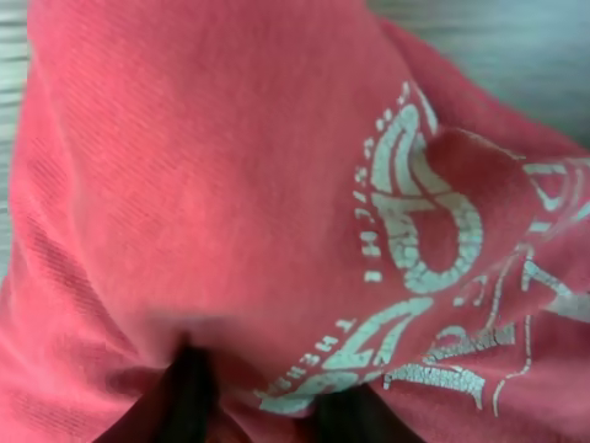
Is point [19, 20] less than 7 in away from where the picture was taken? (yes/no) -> yes
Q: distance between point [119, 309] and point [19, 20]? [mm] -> 60 mm
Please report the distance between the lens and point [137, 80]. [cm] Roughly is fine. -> 7 cm
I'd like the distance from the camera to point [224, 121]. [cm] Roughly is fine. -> 8 cm
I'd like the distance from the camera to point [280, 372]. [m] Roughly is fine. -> 0.08 m
